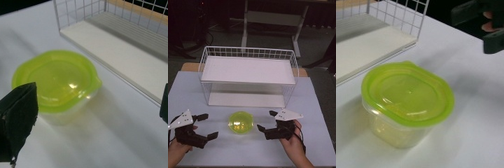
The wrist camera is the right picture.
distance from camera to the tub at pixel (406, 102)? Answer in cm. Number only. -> 22
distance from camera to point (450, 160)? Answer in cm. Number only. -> 25
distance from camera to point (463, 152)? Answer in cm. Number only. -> 26
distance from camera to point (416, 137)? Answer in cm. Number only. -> 23
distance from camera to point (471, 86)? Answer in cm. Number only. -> 39
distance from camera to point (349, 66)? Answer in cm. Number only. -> 31
